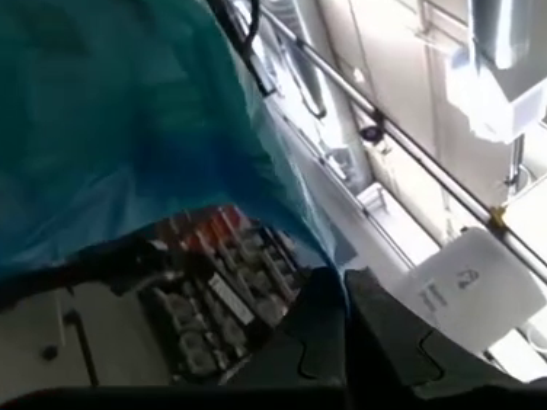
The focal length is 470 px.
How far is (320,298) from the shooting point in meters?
0.09

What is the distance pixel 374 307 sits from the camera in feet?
0.27

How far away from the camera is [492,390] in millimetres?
39

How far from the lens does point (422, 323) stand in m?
0.07

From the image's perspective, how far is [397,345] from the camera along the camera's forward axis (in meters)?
0.07
